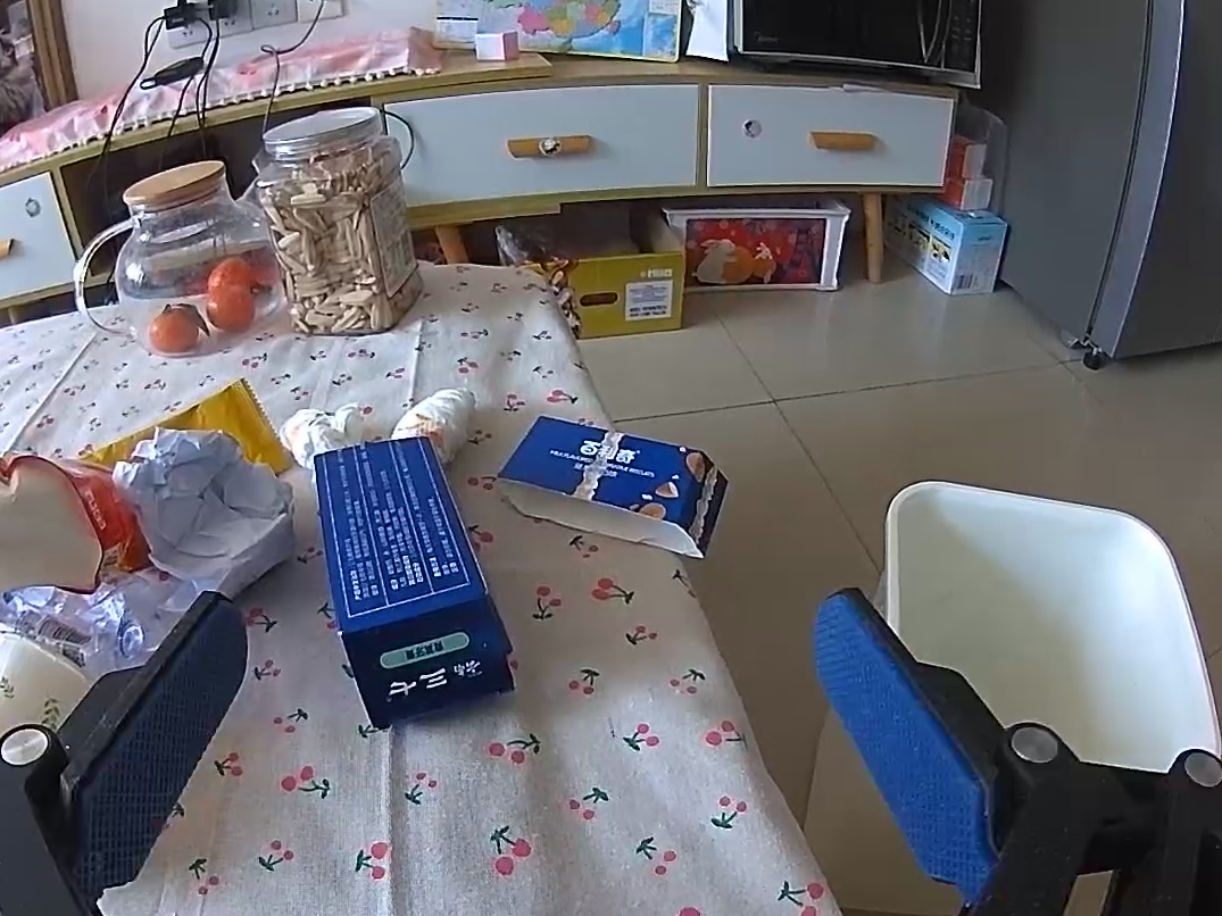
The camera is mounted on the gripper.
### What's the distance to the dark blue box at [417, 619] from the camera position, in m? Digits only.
0.236

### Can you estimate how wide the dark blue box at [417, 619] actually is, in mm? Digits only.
57

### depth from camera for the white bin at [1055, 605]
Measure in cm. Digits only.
39.2

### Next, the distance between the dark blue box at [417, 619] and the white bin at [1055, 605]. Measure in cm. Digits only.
45.4

